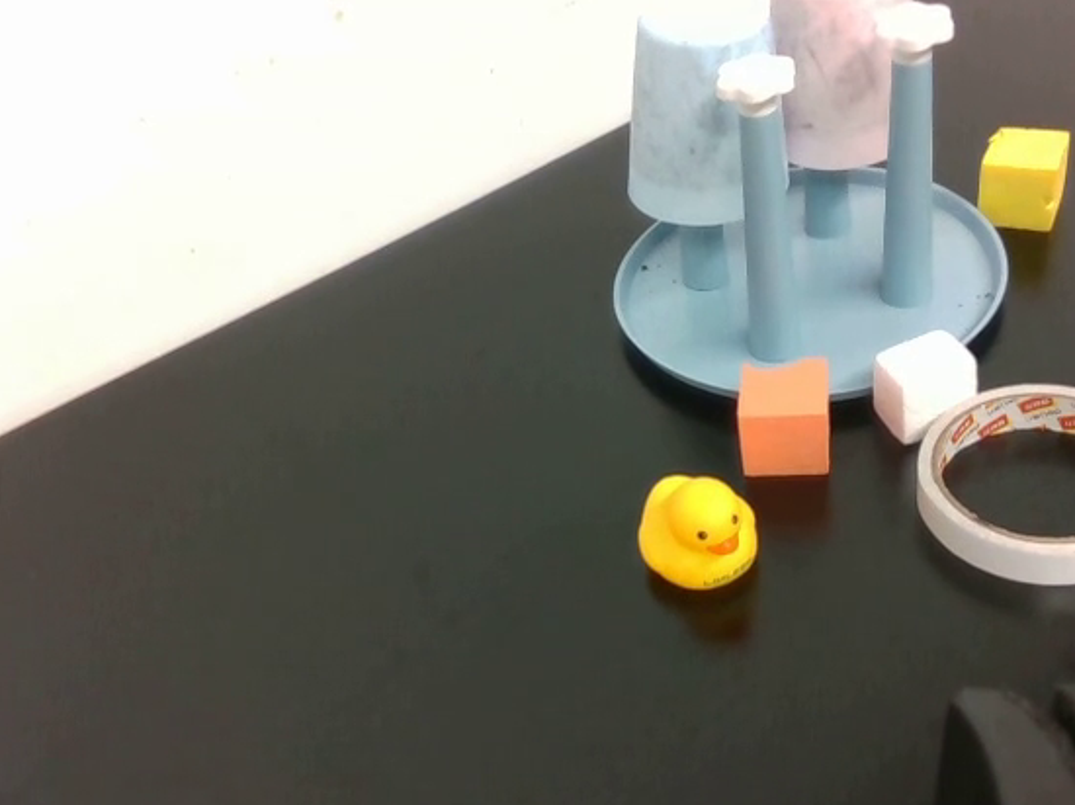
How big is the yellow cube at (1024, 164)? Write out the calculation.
Actual size ≈ 5.3 cm
Edge pixels: (1017, 227), (1028, 130)
Size in pixels = √((1028 - 1017)² + (227 - 130)²) = 98 px
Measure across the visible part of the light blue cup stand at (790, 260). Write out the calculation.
Actual size ≈ 20.2 cm
Edge pixels: (623, 326), (956, 196)
Size in pixels = √((956 - 623)² + (326 - 196)²) = 357 px
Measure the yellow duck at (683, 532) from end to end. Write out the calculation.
Actual size ≈ 4.9 cm
Edge pixels: (640, 532), (755, 532)
Size in pixels = 755 - 640 = 115 px
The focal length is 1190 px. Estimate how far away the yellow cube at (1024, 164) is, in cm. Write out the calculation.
Distance = focal length · actual size / size in pixels = 1190 · 5.3 / 98 = 64.4 cm
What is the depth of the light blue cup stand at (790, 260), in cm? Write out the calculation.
Distance = focal length · actual size / size in pixels = 1190 · 20.2 / 357 = 67.3 cm
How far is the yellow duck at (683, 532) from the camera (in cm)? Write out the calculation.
Distance = focal length · actual size / size in pixels = 1190 · 4.9 / 115 = 50.7 cm
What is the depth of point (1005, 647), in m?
0.454
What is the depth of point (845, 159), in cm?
61.0
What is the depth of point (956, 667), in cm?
45.1
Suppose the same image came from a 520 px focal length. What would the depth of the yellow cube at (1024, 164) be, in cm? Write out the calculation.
Distance = focal length · actual size / size in pixels = 520 · 5.3 / 98 = 28.1 cm
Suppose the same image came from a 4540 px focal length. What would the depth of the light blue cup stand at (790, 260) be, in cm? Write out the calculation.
Distance = focal length · actual size / size in pixels = 4540 · 20.2 / 357 = 256.9 cm
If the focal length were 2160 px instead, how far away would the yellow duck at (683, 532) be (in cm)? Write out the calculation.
Distance = focal length · actual size / size in pixels = 2160 · 4.9 / 115 = 92.0 cm
